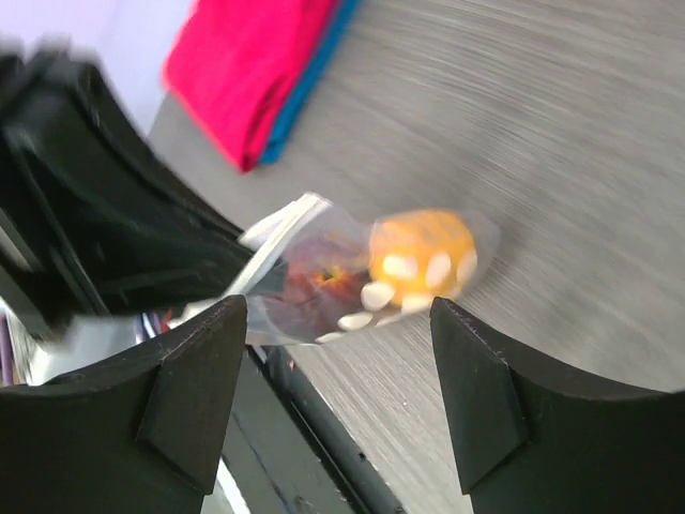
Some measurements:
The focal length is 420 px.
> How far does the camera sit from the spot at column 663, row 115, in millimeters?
231mm.
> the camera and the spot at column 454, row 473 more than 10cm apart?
Yes.
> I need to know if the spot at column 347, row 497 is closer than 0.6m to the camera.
Yes.
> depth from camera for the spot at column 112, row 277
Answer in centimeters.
17.0cm.
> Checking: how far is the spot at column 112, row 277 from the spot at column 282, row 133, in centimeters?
27.7cm.
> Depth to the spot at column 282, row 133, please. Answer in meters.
0.413m.
